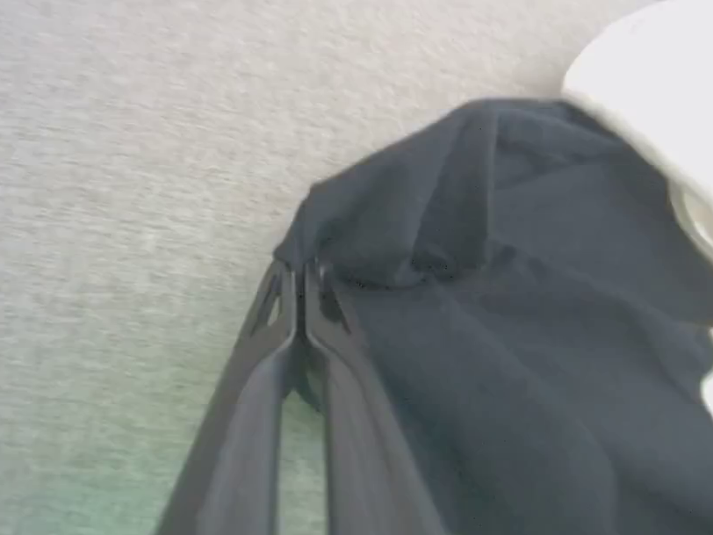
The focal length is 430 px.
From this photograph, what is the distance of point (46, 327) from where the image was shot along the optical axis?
10.6 cm

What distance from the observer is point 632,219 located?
0.592 feet

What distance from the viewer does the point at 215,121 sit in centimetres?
14.6

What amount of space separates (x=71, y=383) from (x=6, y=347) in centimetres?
2.1

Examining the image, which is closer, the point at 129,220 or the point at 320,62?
the point at 129,220

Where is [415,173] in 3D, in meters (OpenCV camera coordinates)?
(0.018, -0.030, 0.139)

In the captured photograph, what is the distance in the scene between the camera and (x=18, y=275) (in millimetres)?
108

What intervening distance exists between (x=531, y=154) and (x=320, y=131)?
8.2 cm

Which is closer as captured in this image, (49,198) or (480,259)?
(49,198)

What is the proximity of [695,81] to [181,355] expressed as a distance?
0.711 feet

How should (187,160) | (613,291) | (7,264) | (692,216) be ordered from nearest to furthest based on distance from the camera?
1. (7,264)
2. (187,160)
3. (613,291)
4. (692,216)

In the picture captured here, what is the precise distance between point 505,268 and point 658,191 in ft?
0.266

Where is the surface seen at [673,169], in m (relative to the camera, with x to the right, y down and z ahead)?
(0.117, -0.037, 0.176)

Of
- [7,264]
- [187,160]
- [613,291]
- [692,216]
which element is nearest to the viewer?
[7,264]

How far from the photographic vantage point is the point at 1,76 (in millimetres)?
131

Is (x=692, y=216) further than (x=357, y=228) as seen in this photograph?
Yes

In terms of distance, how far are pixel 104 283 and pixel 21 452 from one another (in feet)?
0.153

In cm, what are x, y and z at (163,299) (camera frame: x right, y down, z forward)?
(-5.5, 0.9, 11.7)

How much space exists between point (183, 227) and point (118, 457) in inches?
2.57

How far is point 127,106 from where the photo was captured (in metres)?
0.139

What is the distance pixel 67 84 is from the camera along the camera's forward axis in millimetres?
136

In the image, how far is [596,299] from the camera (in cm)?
15.8

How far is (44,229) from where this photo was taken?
0.115m
